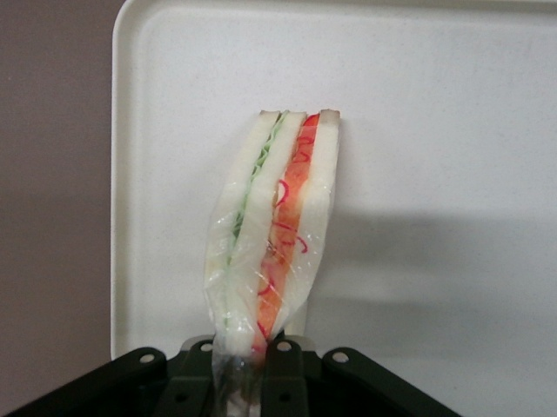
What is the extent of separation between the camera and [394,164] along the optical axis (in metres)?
0.20

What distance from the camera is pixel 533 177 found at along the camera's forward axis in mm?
191

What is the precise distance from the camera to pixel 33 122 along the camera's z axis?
22.4cm

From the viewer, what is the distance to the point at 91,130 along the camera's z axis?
0.22 meters

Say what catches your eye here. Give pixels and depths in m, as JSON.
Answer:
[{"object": "tray", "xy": [435, 130], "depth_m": 0.194}, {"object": "sandwich", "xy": [273, 234], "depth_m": 0.145}]

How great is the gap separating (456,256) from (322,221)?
0.11 m

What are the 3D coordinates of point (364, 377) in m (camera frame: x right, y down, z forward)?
(0.025, 0.049, 0.099)

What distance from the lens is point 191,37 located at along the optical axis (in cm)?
20.1

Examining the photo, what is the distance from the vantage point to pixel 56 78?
0.712 ft

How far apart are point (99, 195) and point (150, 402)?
0.532ft

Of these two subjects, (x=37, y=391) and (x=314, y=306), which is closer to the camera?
(x=314, y=306)

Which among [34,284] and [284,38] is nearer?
[284,38]

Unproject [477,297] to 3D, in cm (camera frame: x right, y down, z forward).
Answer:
(12.0, 5.2, 20.6)

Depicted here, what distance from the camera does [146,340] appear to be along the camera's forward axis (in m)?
0.24

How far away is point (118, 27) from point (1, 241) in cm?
17.2

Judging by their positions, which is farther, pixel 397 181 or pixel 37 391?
pixel 37 391

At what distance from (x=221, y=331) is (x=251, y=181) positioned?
0.07 m

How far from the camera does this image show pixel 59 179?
0.23m
